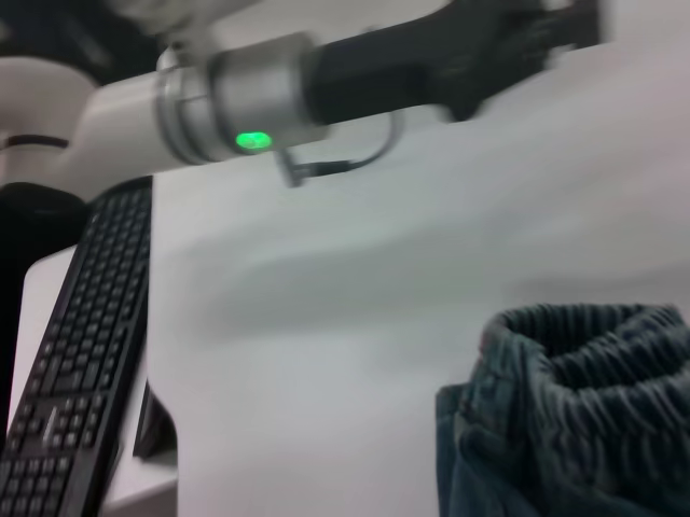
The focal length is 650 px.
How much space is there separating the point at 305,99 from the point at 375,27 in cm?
27.9

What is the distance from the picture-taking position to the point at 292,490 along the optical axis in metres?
0.357

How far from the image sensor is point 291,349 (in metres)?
0.409

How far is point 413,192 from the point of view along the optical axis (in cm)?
44.7

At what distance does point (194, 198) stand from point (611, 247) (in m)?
0.315

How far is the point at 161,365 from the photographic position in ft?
1.443

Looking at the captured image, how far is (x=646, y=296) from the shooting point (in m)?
0.348

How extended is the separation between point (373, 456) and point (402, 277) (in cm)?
11.3

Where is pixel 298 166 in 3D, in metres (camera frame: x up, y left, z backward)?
(0.072, 0.042, -0.502)

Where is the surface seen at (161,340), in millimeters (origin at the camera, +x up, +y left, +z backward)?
(-56, 132, -452)

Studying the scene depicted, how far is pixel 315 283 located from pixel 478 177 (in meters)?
0.129

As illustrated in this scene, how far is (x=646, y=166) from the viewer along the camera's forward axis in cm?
39.4

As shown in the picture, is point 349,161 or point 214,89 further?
point 349,161

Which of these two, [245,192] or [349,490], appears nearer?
[349,490]

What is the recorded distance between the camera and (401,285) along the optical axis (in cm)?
40.7

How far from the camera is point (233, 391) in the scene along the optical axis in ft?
1.336

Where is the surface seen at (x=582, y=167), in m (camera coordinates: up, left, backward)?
(0.058, -0.144, -0.410)

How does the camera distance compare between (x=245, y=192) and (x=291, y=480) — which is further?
(x=245, y=192)

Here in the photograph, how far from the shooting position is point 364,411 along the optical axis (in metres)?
0.368

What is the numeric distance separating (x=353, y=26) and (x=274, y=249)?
0.779ft

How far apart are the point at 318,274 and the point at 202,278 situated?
0.304 feet
